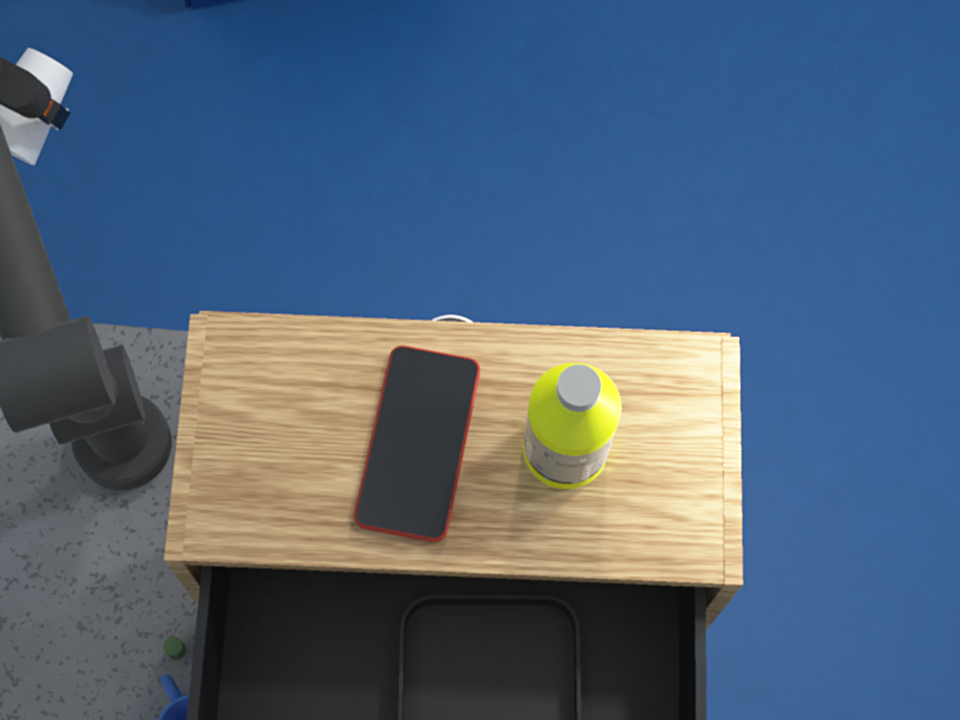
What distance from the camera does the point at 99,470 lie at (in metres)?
1.794

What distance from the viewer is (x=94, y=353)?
139.7 centimetres

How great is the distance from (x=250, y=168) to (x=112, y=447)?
1.297 metres

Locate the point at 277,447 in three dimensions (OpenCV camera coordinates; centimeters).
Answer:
(-15.5, 6.7, 124.7)

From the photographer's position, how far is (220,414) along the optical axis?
125.6 cm

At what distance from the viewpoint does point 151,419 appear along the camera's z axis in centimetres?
181.5

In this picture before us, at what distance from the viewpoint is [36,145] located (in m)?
1.835

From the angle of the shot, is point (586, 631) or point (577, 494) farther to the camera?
point (586, 631)

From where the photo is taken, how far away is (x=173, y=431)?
1847 millimetres

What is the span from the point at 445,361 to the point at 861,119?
1949mm

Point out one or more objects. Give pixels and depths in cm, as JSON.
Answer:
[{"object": "bottle", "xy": [570, 425], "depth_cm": 112.9}]

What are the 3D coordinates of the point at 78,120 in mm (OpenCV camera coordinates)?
(-737, -439, 2989)

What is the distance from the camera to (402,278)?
113.90 inches

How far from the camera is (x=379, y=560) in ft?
3.999

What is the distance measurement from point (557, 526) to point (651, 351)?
160 millimetres

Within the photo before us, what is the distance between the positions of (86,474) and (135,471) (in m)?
0.061

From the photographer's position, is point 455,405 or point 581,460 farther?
point 455,405

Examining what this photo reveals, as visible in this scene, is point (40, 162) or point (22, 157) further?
point (40, 162)
